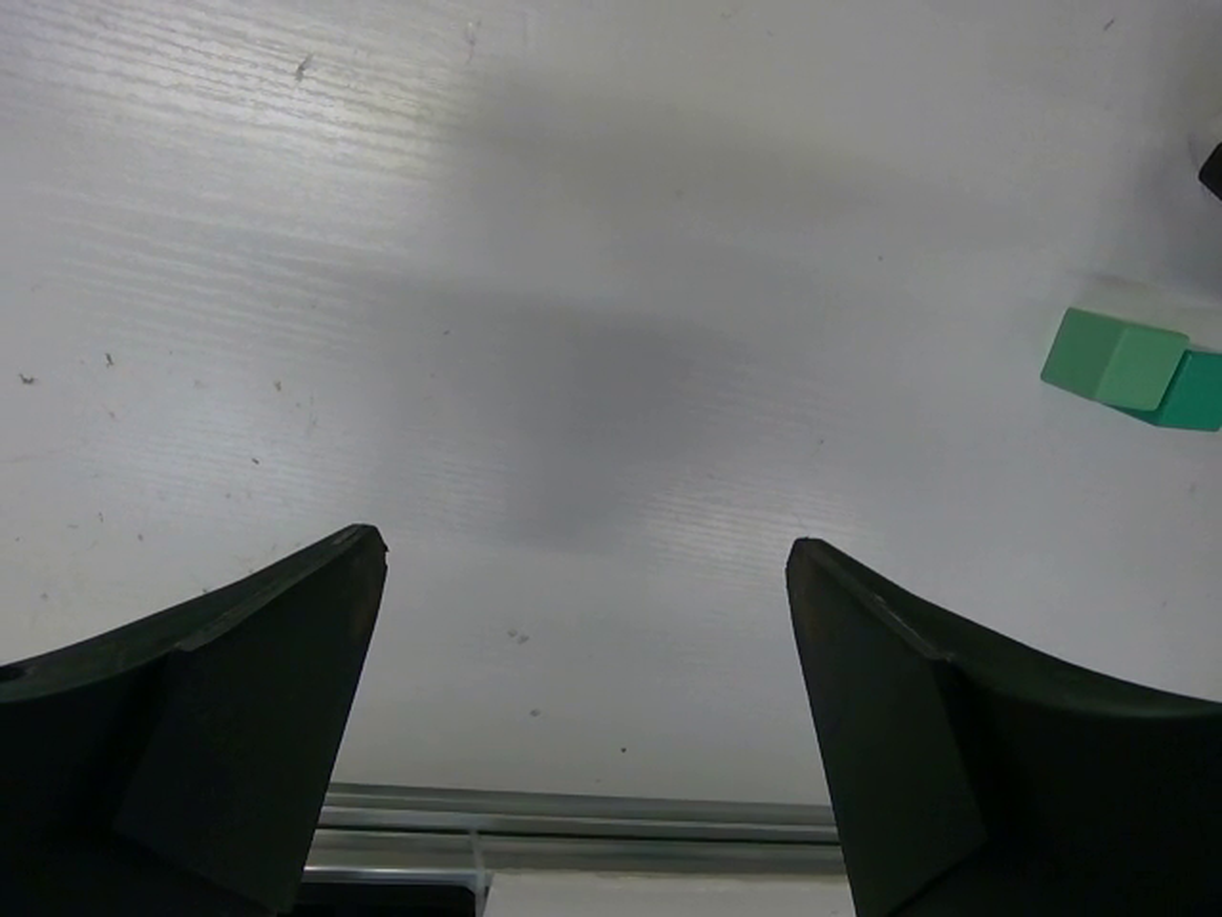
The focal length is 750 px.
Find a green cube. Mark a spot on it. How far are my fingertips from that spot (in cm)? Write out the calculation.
Where the fingertips would meet: at (580, 549), depth ≈ 14.9 cm
Green cube: at (1114, 362), depth ≈ 26.7 cm
Forward = object depth − fingertip depth = 26.7 − 14.9 = 11.8 cm
Right of the fingertips ≈ 18.7 cm
Down from the fingertips ≈ -5.4 cm
Straight-line distance = √(forward² + right² + down²) = √(11.8² + 18.7² + (-5.4)²) = 22.8 cm
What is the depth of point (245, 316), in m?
0.239
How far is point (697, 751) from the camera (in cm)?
34.4
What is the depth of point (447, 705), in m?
0.311
